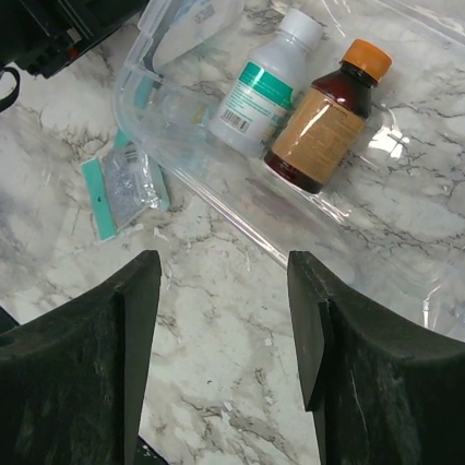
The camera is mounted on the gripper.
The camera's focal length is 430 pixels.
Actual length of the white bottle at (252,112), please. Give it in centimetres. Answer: Somewhere around 10 centimetres.
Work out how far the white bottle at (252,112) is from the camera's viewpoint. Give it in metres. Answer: Roughly 0.29 metres from the viewpoint.
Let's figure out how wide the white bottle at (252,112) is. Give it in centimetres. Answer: Something like 4 centimetres.
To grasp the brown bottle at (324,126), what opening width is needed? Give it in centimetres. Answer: Around 4 centimetres across.
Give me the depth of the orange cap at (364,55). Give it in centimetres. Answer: Approximately 26 centimetres.
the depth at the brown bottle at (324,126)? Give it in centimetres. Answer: It's about 27 centimetres away.
